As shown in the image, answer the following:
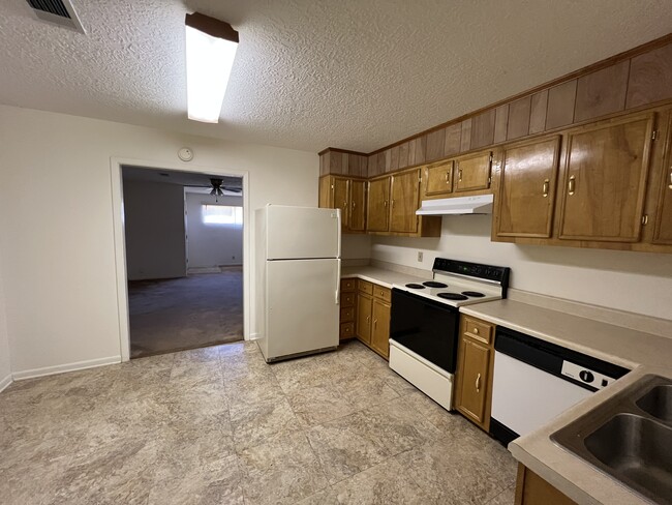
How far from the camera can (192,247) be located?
853 cm

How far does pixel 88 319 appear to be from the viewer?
2.75 m

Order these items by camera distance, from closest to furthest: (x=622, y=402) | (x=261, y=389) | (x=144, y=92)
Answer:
(x=622, y=402)
(x=144, y=92)
(x=261, y=389)

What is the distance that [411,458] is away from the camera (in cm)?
175

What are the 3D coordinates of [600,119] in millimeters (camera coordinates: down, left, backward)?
(-759, -1509, -1565)

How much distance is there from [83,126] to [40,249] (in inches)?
47.7

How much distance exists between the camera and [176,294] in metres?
5.61

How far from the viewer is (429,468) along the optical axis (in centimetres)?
168

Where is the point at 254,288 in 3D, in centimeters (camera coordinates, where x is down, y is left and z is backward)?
(44, 101, -341)

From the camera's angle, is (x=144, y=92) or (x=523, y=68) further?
(x=144, y=92)

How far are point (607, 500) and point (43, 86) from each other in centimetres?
350

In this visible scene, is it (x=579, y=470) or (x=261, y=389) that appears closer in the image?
(x=579, y=470)

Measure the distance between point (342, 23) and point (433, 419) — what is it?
2.63 metres

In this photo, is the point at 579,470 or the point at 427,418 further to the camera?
the point at 427,418

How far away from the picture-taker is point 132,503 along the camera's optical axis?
56.7 inches

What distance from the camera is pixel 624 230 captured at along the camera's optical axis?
4.86 ft

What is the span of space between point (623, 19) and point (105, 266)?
4.11 meters

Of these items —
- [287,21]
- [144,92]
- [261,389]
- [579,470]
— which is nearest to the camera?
[579,470]

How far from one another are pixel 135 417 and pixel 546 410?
280 cm

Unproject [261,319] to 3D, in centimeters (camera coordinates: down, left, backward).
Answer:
(77, 87, -317)

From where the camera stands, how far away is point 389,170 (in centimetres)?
327

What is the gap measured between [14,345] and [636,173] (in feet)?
15.8

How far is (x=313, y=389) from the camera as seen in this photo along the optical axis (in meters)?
2.48
